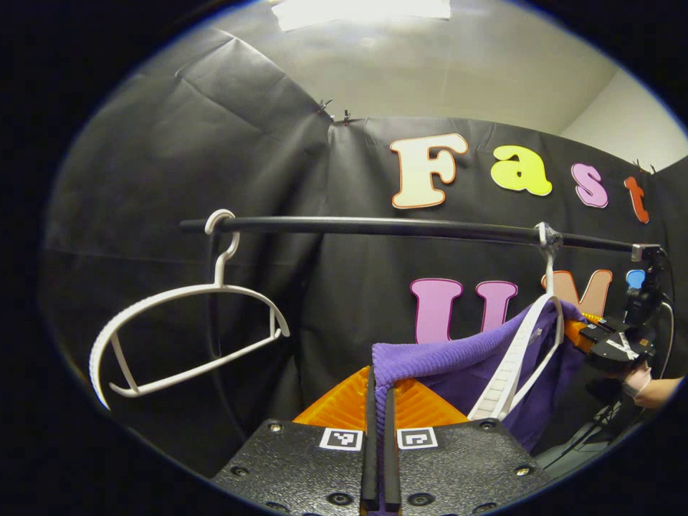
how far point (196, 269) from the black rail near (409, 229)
0.351 meters
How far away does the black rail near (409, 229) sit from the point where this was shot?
0.195 meters
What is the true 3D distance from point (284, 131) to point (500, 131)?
0.744 meters
